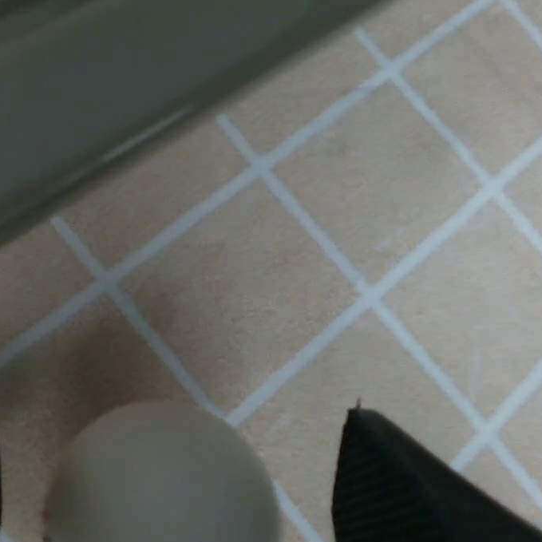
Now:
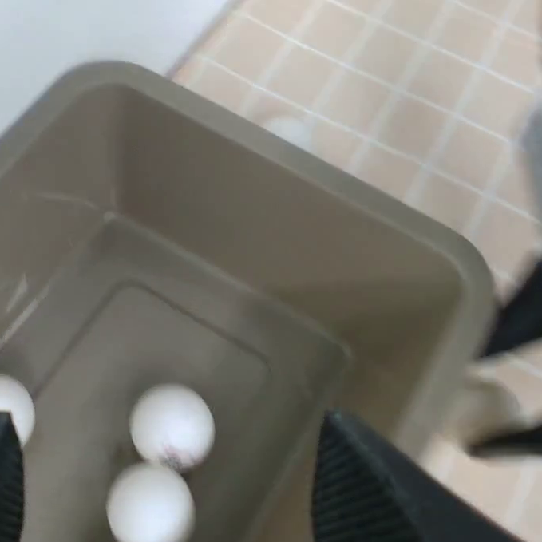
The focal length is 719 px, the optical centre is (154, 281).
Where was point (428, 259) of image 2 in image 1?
out of view
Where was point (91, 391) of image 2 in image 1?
out of view
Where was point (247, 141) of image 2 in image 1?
out of view
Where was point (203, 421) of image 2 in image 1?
out of view
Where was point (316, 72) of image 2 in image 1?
out of view
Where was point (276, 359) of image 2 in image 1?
out of view
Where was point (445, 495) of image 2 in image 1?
on the gripper
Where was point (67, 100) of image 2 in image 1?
out of view
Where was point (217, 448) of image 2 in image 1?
out of view
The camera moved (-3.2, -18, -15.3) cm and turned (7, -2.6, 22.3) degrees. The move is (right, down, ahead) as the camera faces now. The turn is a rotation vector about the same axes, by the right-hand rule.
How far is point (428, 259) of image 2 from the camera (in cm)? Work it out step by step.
Same point in image 1: out of view, so can't triangulate
Depth by eye ≈ 32.5 cm
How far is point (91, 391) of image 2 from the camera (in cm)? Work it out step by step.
Same point in image 1: out of view, so can't triangulate
Depth by eye ≈ 37.4 cm
